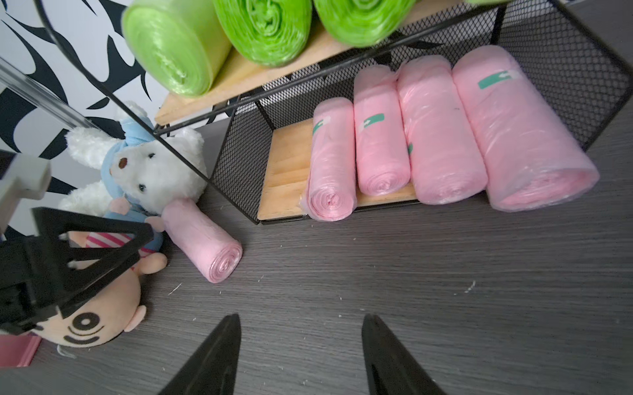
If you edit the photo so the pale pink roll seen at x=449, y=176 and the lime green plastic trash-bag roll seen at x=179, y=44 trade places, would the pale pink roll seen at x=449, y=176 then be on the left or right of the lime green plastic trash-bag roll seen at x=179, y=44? left
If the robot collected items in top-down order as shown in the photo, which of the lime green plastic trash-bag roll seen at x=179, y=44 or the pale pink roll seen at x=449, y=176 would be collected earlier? the lime green plastic trash-bag roll
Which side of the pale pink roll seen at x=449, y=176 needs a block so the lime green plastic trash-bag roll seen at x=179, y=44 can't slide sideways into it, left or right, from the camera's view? left
